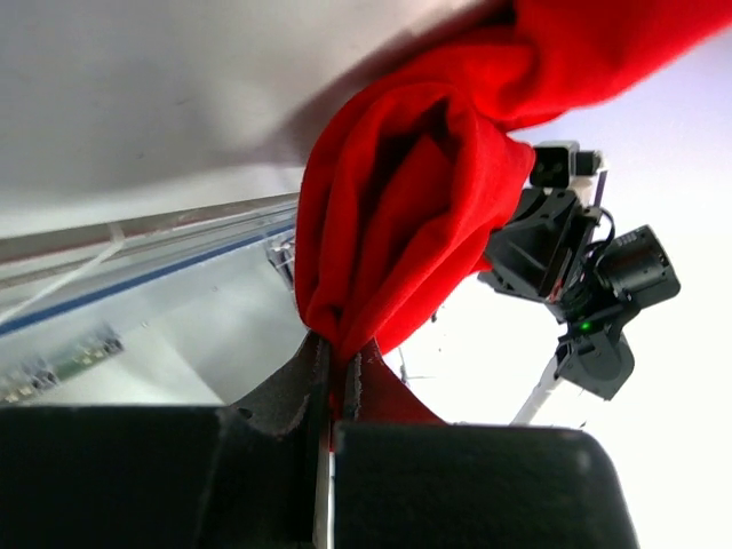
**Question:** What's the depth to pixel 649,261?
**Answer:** It's about 16.5 in away.

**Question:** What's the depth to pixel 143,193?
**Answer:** It's about 4.5 in away.

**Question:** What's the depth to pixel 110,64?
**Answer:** It's about 2.3 in away.

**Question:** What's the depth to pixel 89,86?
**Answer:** It's about 2.4 in away.

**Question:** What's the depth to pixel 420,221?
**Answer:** It's about 5.1 in away.

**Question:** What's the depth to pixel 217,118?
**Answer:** It's about 3.7 in away.

